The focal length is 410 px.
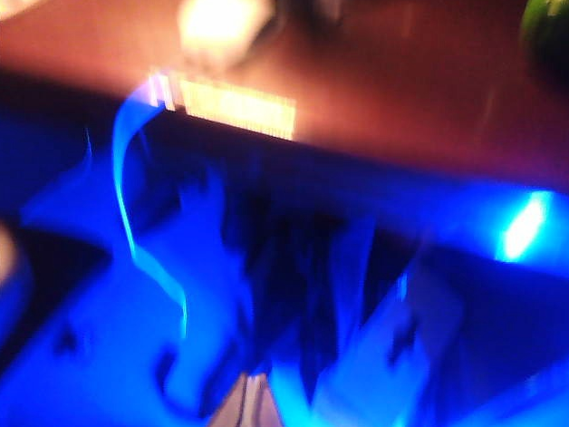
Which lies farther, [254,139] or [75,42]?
[75,42]

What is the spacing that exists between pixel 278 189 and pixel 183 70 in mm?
116

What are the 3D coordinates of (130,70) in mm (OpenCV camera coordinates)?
(-116, -108, 314)

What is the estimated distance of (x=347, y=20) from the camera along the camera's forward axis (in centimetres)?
37.2

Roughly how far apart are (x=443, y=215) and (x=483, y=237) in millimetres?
31

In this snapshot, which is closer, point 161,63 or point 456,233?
point 456,233

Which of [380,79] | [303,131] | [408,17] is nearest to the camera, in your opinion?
[303,131]

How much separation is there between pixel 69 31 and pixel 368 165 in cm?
27.5

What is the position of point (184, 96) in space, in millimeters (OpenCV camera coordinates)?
(-71, -83, 294)

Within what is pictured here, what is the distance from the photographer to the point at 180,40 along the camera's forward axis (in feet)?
1.116

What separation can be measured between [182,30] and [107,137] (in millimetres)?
106

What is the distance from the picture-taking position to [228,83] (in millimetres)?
305

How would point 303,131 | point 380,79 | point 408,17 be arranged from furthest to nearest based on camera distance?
point 408,17 > point 380,79 > point 303,131

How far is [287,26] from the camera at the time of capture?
1.190 ft

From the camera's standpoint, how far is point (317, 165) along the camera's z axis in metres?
0.283

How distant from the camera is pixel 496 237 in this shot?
0.270 m

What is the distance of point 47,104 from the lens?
13.22 inches

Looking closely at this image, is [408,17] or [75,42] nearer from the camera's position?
[75,42]

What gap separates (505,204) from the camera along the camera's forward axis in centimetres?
25.1

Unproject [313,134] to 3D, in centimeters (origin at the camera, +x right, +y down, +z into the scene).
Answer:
(1.9, -5.2, 27.2)

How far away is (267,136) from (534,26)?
0.227m

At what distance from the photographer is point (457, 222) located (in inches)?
10.75

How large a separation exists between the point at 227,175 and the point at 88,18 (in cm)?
19.3
